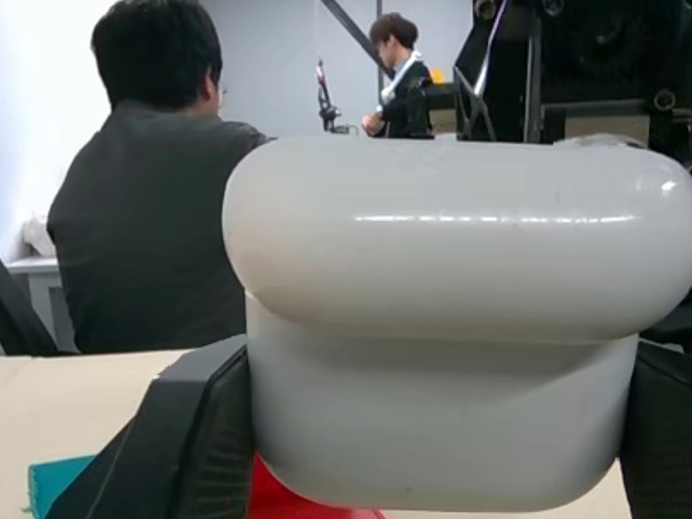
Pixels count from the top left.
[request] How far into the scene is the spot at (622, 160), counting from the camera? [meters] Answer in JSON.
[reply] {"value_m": 0.078}
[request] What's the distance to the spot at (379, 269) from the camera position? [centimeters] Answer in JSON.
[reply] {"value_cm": 7.3}
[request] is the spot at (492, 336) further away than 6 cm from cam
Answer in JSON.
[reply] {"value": true}
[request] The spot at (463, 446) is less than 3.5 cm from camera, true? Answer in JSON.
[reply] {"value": false}
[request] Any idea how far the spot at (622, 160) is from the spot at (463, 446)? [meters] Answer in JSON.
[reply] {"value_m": 0.040}
